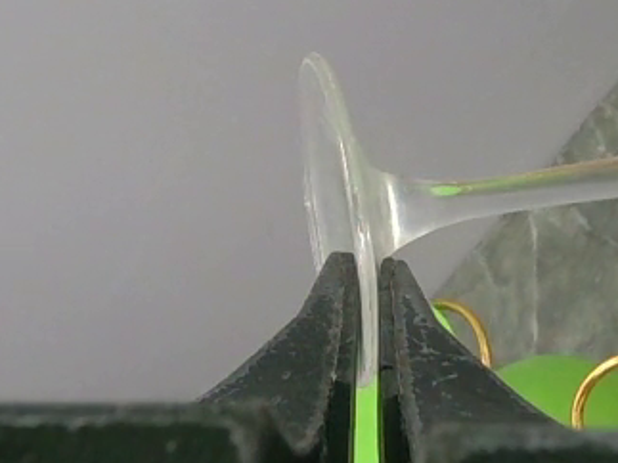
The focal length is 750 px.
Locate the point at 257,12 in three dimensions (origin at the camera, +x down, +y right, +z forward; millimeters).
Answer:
(-159, -37, 538)

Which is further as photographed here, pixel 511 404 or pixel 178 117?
pixel 178 117

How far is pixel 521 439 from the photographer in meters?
0.033

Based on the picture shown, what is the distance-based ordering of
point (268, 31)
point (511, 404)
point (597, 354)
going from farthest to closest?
point (597, 354), point (268, 31), point (511, 404)

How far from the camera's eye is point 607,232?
63.5 cm

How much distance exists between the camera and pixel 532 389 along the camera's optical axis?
34.3cm

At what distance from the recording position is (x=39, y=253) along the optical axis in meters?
0.610

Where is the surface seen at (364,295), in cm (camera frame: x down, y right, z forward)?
(1.0, 0.9, 12.2)

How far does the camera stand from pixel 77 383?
0.708 metres

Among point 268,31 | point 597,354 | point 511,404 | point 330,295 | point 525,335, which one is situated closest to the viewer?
point 511,404

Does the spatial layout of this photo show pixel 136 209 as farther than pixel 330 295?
Yes

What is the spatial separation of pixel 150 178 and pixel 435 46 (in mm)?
252

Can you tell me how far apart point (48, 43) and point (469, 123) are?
13.84 inches

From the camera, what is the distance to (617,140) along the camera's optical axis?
0.654m

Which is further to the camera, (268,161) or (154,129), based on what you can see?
(268,161)

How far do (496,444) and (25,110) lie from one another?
0.550 m

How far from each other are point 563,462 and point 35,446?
23mm

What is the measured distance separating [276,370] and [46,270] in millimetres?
569

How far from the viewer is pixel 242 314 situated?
2.359 ft

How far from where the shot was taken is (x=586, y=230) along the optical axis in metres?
0.653

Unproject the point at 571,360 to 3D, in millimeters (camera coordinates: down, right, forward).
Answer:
(66, 133, 374)

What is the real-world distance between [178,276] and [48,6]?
25.9 cm

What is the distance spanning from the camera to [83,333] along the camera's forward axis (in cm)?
67.4
